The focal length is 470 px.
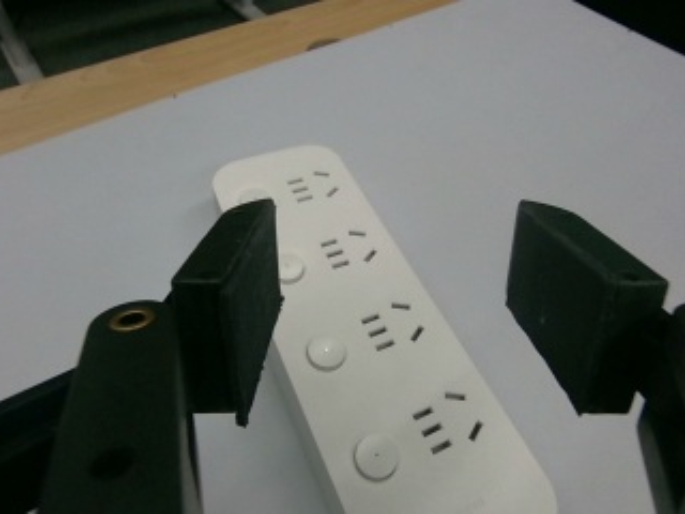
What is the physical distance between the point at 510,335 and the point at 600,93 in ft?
0.781

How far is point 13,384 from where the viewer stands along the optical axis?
198 millimetres

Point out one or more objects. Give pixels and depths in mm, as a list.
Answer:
- strip (379, 341): 181 mm

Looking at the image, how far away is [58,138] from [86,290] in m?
0.121

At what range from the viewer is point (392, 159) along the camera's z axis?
29.1 centimetres

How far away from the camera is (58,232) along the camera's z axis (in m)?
0.248

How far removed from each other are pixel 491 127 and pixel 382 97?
0.261 ft

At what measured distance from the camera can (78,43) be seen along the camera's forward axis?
167.2 centimetres

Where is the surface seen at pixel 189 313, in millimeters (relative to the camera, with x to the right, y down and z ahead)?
(-25, 9, 78)

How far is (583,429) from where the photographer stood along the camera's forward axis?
0.634ft

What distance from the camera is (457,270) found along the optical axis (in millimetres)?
242

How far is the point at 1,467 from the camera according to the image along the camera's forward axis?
0.066 m

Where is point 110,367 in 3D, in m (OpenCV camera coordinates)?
(-0.032, 0.015, 0.066)

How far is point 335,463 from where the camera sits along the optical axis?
0.505 feet

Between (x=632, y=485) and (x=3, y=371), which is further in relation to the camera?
(x=3, y=371)

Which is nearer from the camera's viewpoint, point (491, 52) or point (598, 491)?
point (598, 491)

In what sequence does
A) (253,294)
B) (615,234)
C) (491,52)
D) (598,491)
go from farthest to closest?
(491,52), (615,234), (598,491), (253,294)

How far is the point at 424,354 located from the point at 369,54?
27.0 centimetres
